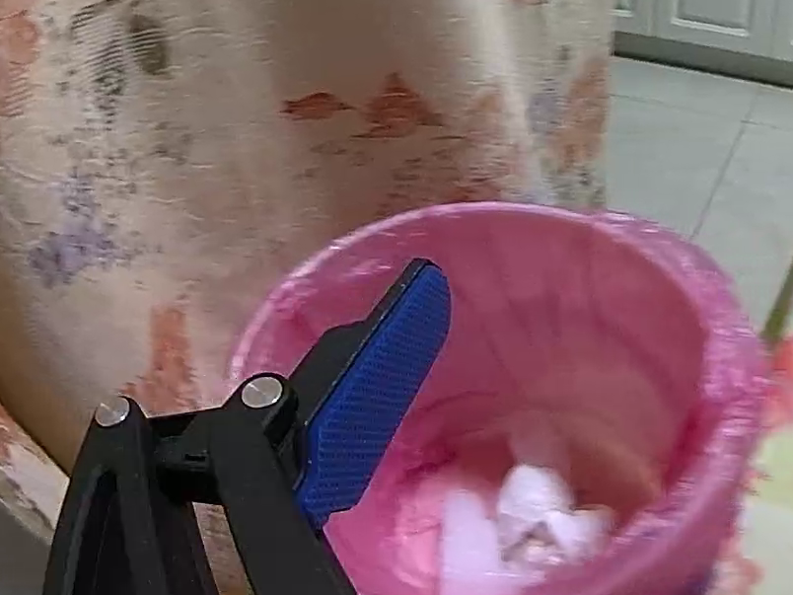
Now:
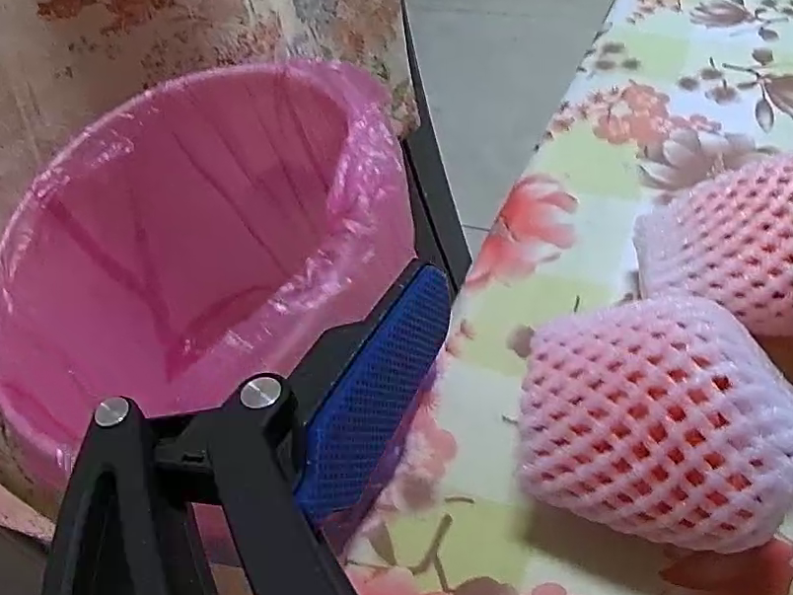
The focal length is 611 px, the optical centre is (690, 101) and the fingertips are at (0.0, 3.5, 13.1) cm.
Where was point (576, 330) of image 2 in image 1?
out of view
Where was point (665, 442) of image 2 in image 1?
out of view
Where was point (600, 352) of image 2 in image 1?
out of view
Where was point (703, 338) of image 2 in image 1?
out of view
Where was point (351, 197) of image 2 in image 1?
[736, 385]
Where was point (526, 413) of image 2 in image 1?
out of view
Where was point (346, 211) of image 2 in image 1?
[734, 398]
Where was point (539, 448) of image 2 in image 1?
out of view
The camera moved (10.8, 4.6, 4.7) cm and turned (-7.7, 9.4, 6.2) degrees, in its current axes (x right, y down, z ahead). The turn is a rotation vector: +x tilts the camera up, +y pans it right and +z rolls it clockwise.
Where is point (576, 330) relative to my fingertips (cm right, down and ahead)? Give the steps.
In image 1: out of view, so can't triangulate
Estimated depth ≈ 19.1 cm
Right of the camera ≈ -3.8 cm
Down from the camera ≈ 7.6 cm
Offset = (right, down, depth) − fingertips = (-3.8, 7.6, 19.1) − (0.0, 3.5, 13.1) = (-3.8, 4.1, 6.0) cm
Would the fingertips close on that exact spot? no
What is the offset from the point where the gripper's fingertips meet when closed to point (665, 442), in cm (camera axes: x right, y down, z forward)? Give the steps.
In image 1: out of view, so can't triangulate
Estimated depth ≈ 15.3 cm
Right of the camera ≈ -0.7 cm
Down from the camera ≈ 9.6 cm
Offset = (right, down, depth) − fingertips = (-0.7, 9.6, 15.3) − (0.0, 3.5, 13.1) = (-0.7, 6.1, 2.2) cm
Would the fingertips close on that exact spot? no
